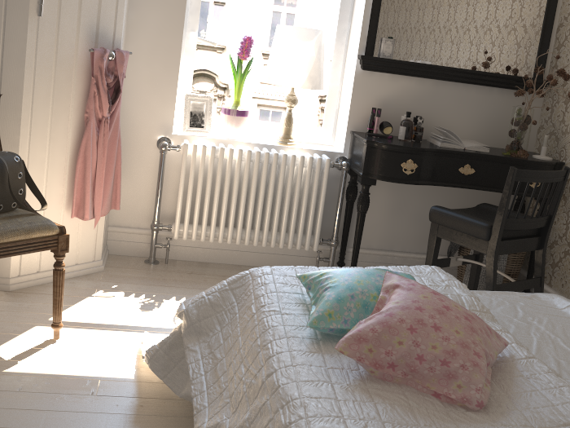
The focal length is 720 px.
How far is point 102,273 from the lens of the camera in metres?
3.63

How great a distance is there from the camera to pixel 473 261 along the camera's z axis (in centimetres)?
350

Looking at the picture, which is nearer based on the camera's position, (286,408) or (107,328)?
(286,408)

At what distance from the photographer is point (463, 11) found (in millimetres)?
3902

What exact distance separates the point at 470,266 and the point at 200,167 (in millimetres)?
1539

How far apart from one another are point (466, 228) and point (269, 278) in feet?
4.23

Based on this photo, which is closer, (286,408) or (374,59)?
(286,408)

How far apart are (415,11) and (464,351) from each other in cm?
264

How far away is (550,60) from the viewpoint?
405 cm

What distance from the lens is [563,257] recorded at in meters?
3.78

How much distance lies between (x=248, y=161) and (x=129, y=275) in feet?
2.75

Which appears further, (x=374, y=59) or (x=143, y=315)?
(x=374, y=59)

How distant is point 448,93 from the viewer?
13.2ft

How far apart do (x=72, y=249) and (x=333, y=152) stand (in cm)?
148

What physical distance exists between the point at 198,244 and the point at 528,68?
6.91 ft

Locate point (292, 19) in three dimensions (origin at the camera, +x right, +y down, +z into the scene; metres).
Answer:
(0.04, -1.10, 4.03)

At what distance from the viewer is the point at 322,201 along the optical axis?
3887 mm

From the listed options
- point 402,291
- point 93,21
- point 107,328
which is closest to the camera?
point 402,291

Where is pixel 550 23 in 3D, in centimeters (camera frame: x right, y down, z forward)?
(150, -107, 398)

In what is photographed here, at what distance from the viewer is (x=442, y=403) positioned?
1.63 metres

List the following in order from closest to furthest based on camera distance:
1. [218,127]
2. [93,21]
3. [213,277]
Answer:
1. [93,21]
2. [213,277]
3. [218,127]

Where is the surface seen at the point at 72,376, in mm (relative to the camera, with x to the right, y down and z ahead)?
(-747, 568, 2574)

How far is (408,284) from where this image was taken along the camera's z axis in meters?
1.88
